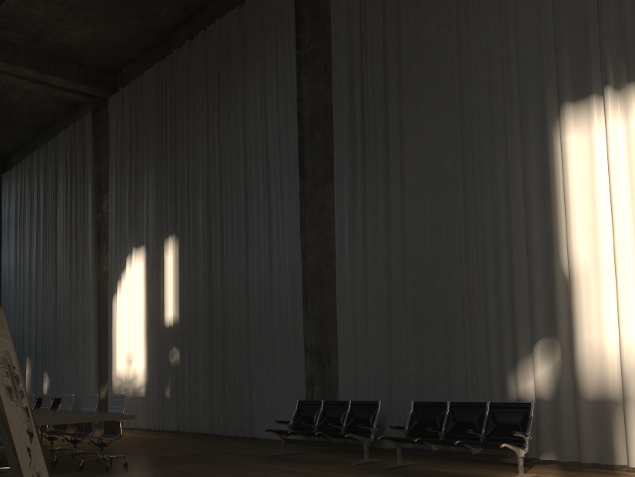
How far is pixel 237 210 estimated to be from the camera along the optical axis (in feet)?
44.7

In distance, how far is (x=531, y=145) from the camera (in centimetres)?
873

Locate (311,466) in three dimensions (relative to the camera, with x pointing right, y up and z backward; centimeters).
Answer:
(-9, -302, -873)

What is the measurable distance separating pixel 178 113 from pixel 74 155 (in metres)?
5.87

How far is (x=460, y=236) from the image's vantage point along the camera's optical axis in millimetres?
9340

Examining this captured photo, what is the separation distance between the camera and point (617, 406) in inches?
293

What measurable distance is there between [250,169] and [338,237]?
3.02m

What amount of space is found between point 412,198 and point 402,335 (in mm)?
2050

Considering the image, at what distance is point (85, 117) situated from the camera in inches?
780

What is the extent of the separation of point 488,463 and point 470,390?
992 millimetres

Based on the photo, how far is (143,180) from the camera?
16.8 meters

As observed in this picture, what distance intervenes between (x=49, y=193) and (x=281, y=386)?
1272 cm

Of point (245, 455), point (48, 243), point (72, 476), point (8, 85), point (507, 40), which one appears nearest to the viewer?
point (72, 476)

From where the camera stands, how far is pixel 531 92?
29.0 ft

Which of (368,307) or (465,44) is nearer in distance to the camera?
(465,44)

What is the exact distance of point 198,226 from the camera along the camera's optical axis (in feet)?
48.1

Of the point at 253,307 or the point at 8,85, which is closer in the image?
the point at 253,307

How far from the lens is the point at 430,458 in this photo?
909 cm

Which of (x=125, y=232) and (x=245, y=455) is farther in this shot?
(x=125, y=232)

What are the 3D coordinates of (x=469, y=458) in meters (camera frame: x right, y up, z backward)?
(1.78, -2.55, -7.61)

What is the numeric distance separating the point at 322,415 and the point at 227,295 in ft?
14.3

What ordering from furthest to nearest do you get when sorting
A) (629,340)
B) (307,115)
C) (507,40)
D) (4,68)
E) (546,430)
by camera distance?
1. (4,68)
2. (307,115)
3. (507,40)
4. (546,430)
5. (629,340)

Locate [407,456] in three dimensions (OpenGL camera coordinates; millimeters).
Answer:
(1295, -3132, -9433)
